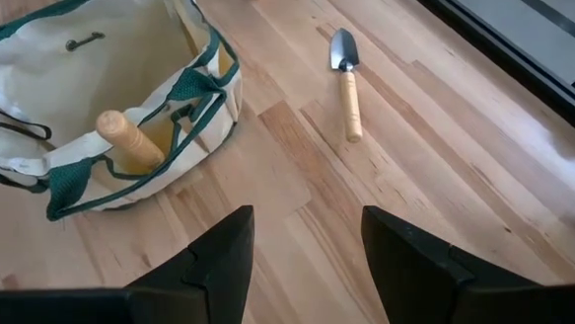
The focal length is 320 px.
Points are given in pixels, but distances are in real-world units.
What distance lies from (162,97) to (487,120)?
34.5 centimetres

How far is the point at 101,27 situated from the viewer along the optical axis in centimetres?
27.5

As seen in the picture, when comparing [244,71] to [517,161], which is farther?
[244,71]

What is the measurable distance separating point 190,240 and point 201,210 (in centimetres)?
3.2

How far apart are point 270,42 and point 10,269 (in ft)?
1.268

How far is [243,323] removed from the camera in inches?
11.47

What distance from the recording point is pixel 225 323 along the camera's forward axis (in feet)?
0.229

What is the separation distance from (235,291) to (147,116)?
0.611ft

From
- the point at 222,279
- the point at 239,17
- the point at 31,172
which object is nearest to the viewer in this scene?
the point at 222,279

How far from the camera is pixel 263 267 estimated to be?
0.310m

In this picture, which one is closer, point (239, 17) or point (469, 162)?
point (469, 162)

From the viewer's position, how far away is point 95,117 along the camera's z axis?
32.6 cm

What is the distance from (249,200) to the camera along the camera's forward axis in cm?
33.7

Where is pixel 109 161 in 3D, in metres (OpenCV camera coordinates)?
(-0.130, 0.000, 0.229)

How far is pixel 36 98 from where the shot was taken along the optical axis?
273 mm

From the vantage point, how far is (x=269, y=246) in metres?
0.318

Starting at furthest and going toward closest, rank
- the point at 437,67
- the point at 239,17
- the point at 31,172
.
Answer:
the point at 239,17, the point at 437,67, the point at 31,172

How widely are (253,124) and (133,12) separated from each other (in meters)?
0.163

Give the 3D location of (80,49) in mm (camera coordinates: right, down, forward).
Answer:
(-187, -101, 281)

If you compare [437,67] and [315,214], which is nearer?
[315,214]

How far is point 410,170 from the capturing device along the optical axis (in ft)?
1.126

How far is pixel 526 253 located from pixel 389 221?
11.95 inches

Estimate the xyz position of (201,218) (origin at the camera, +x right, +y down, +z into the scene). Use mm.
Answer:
(-90, 59, 331)
